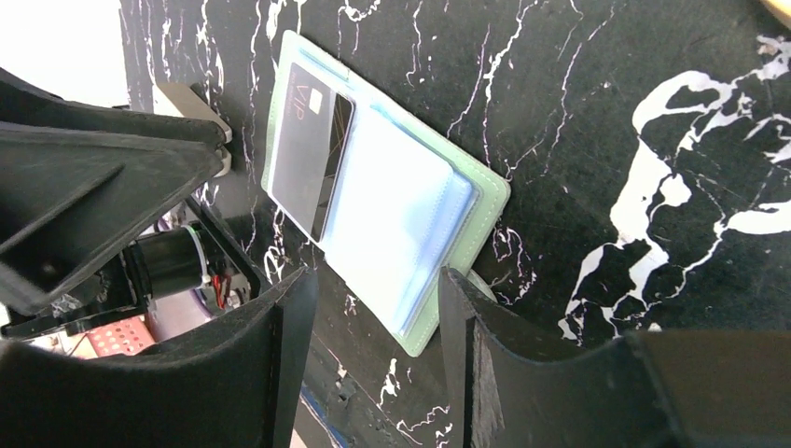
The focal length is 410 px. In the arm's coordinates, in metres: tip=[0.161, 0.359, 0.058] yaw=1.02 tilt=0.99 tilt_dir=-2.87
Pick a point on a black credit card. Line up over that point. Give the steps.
Black credit card: pixel (317, 109)
Where the gripper would land: (438, 254)
Gap right in the image ≈ -0.087 m
Gap up in the image ≈ 0.061 m
Image right, in the arm's axes = (cos(yaw), sin(yaw)) = (cos(1.02), sin(1.02)) = (0.523, 0.852)
Image up, in the arm's axes = (-sin(yaw), cos(yaw)) = (-0.852, 0.523)
Move = gap right * image right + gap up * image up = -0.087 * (0.523, 0.852) + 0.061 * (-0.852, 0.523) = (-0.097, -0.042) m
Goal = tip + move = (0.161, 0.359) + (-0.097, -0.042) = (0.064, 0.317) m
Distance to move = sqrt((-0.097)^2 + (-0.042)^2) = 0.106 m
Lined up already (within 0.02 m)? 0.106 >= 0.02, so no
